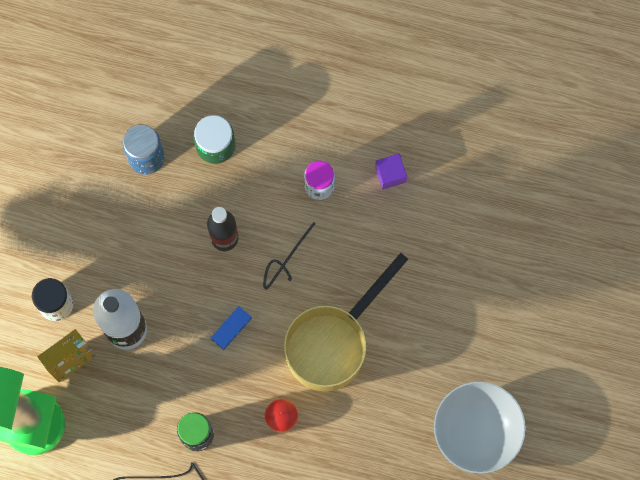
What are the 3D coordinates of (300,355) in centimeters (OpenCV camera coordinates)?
(-4.1, 24.5, 400.7)

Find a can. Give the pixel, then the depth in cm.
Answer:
[52,299], 392.4 cm

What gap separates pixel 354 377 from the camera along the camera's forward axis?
13.064 feet

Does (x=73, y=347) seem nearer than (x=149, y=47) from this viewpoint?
Yes

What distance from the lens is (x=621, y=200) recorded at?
4080 millimetres

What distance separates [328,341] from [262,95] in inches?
22.15

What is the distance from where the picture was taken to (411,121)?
411.7 cm

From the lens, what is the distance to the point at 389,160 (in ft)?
13.263

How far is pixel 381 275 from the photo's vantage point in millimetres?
3935

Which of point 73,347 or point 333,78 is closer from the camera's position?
point 73,347

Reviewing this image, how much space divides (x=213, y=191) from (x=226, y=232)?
200mm

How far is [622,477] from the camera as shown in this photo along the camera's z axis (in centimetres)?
395.7

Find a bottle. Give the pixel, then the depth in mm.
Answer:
(222, 229), 3894 mm

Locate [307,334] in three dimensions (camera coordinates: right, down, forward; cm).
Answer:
(-2.7, 20.1, 401.6)

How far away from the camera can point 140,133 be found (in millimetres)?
3965

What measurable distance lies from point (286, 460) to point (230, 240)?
0.476m

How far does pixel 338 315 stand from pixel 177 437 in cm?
42.5

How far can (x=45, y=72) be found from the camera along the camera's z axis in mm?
4140
